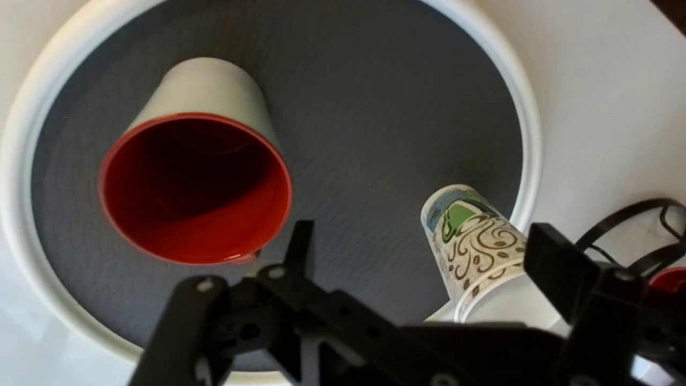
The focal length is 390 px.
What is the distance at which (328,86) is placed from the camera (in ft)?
0.975

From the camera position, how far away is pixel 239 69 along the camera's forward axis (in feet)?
0.885

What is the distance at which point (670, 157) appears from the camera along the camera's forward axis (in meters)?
0.433

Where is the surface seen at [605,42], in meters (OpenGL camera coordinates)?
(0.221, 0.130, -0.334)

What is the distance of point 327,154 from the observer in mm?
329

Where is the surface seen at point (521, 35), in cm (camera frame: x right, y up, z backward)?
(14.1, 12.8, -31.5)

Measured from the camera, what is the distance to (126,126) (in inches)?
11.04

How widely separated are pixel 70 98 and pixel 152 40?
6.9cm

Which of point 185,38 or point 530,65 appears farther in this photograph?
point 530,65

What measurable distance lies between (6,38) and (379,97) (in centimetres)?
24.9

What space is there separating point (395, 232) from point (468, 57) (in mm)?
171

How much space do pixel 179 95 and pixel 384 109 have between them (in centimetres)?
16.8

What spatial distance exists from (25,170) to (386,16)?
0.273m

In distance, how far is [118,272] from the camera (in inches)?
13.76

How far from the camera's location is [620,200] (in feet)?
1.504

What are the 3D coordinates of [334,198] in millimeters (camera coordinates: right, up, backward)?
(-10, -3, -353)

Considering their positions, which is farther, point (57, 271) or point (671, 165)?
point (671, 165)

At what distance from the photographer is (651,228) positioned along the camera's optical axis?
49.2 centimetres

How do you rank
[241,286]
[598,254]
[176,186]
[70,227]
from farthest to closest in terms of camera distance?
[598,254] > [70,227] > [176,186] > [241,286]

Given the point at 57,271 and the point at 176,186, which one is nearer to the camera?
the point at 176,186

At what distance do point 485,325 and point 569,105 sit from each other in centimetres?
34.0

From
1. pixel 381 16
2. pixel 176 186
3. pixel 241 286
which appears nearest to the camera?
pixel 241 286

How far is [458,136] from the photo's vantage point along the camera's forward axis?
0.339m
